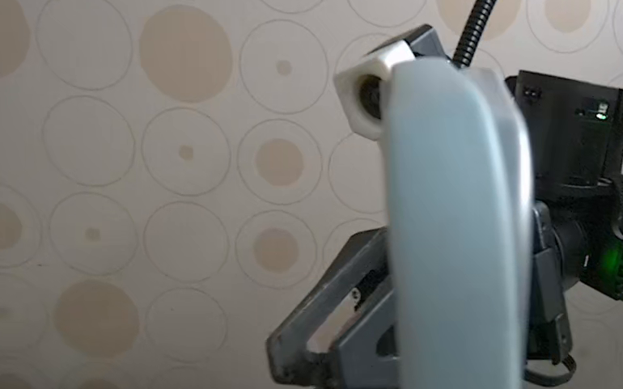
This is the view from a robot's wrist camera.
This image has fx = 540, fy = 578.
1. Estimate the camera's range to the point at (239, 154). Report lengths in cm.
72.9 cm
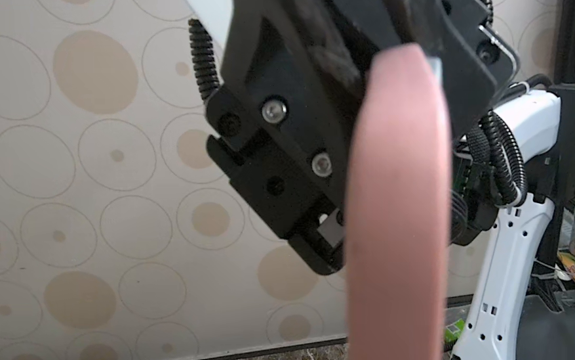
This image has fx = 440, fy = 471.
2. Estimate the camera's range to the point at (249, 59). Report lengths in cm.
12.2 cm
